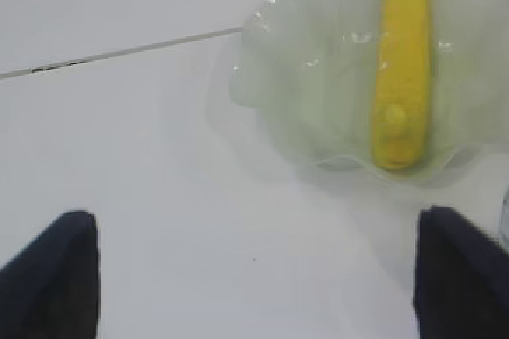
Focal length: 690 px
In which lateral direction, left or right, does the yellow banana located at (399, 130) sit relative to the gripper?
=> To center on the yellow banana located at (399, 130), the arm must translate right.
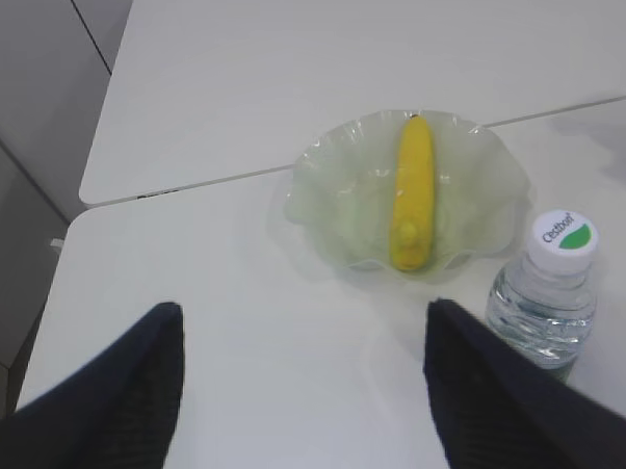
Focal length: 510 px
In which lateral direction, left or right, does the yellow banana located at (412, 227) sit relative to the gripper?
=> To center on the yellow banana located at (412, 227), the arm must translate right.
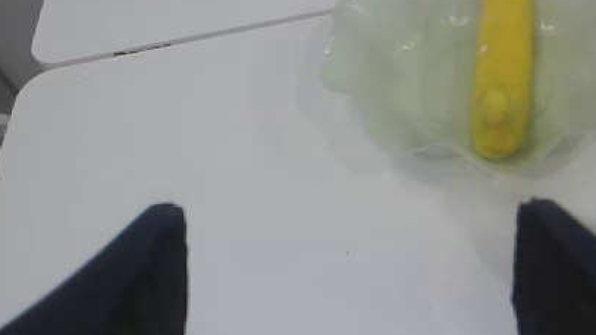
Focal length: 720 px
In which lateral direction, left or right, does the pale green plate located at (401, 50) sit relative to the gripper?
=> To center on the pale green plate located at (401, 50), the arm must translate right.
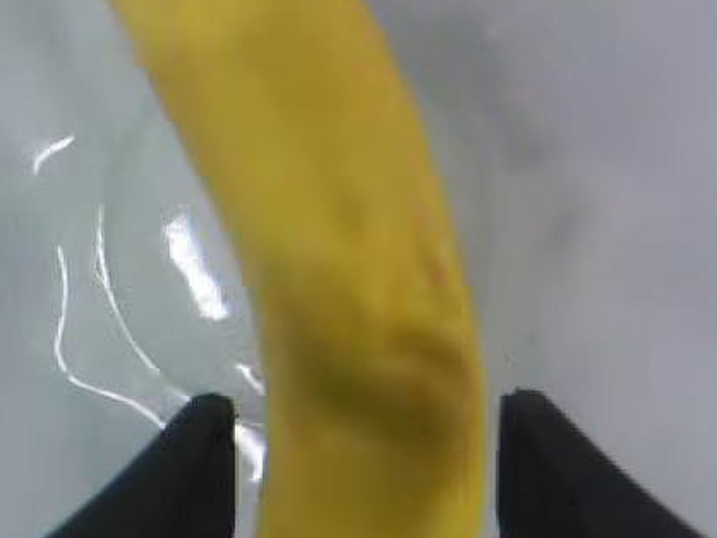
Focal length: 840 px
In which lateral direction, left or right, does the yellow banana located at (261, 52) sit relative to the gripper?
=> To center on the yellow banana located at (261, 52), the arm must translate left.
